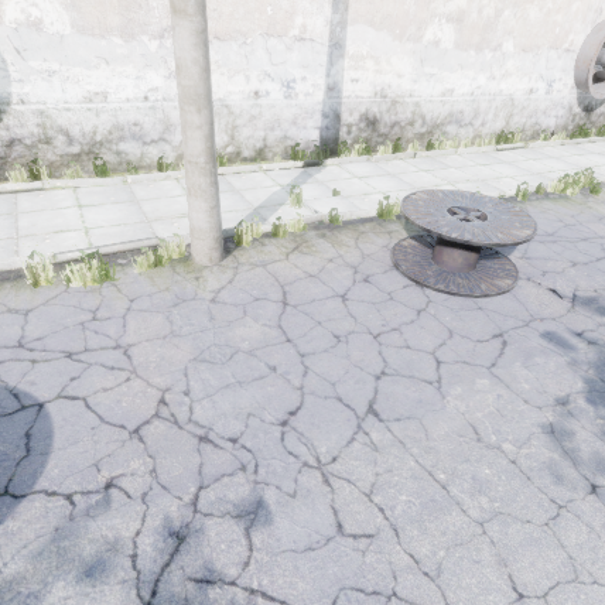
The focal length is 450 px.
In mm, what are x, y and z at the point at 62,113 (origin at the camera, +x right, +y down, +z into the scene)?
(-4607, -3596, 9224)

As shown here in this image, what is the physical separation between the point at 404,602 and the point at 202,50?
5.98 m

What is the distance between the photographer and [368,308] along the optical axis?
6.27m

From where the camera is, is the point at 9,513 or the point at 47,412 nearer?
the point at 9,513

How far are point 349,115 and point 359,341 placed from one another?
8.19 meters

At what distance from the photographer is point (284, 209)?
355 inches

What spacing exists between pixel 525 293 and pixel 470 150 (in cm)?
794

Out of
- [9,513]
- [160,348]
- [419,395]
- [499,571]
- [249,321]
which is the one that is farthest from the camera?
[249,321]

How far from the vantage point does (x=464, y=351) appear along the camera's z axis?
220 inches

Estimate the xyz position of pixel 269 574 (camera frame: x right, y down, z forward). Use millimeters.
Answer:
(-242, 2026, 3220)

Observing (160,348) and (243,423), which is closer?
(243,423)

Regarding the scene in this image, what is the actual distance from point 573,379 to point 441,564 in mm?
3083

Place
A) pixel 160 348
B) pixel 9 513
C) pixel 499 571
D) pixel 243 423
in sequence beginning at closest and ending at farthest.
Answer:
pixel 499 571 → pixel 9 513 → pixel 243 423 → pixel 160 348

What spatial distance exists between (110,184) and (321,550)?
8476mm

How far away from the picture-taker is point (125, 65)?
928 cm

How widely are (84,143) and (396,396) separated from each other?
8390mm

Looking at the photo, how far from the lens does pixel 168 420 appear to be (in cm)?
442

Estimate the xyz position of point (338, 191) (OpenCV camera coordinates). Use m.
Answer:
(0.78, -2.29, 9.69)

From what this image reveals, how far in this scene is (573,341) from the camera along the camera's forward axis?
588 centimetres

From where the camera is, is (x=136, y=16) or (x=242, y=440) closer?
(x=242, y=440)

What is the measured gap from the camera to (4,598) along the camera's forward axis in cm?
303

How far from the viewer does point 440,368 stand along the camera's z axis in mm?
5285

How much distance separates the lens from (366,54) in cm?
1131
